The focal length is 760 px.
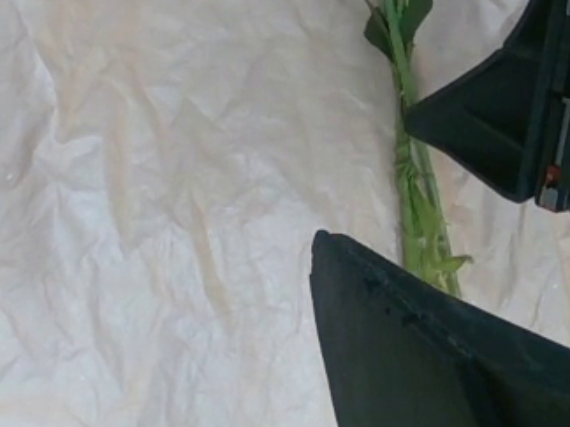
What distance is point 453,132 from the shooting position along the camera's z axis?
0.367m

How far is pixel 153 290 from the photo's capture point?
1.146 feet

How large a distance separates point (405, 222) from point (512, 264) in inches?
2.75

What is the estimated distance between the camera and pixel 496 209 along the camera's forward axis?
1.430 feet

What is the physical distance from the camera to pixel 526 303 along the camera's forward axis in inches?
17.38

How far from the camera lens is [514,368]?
0.277 feet

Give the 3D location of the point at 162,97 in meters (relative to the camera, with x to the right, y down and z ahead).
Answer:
(-0.058, -0.055, 0.355)

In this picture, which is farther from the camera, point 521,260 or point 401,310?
point 521,260

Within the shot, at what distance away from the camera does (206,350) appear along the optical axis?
363 mm

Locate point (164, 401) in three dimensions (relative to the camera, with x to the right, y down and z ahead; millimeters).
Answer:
(-56, 87, 354)

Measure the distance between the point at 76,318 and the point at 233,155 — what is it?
0.355 ft

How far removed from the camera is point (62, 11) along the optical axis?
32.2cm

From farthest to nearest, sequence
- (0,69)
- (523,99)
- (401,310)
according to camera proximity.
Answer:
(523,99), (0,69), (401,310)

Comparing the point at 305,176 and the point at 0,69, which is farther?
the point at 305,176

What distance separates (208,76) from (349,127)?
3.14 inches

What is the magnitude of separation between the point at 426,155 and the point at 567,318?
0.403 feet

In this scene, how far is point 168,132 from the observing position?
0.356 meters

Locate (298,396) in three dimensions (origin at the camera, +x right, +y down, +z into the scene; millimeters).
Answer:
(4, 88, 384)

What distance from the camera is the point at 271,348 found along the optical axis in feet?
1.241

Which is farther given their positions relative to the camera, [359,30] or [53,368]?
[359,30]

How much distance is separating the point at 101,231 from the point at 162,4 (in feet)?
0.374

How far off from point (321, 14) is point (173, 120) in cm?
10.0

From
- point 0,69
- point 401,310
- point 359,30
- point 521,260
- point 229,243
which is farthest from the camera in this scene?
point 521,260
